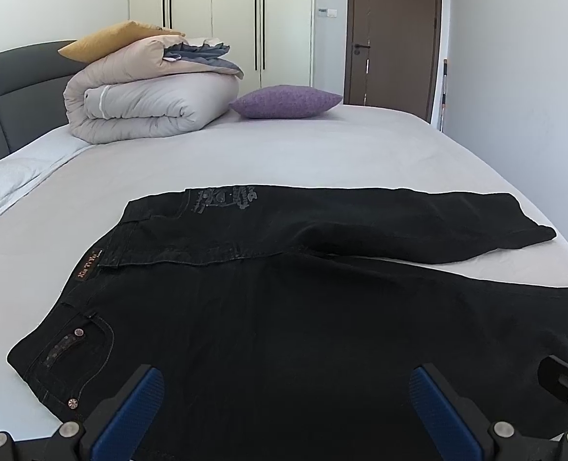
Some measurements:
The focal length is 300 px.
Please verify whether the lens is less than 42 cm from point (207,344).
yep

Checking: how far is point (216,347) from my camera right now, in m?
0.233

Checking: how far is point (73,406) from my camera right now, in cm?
17.8

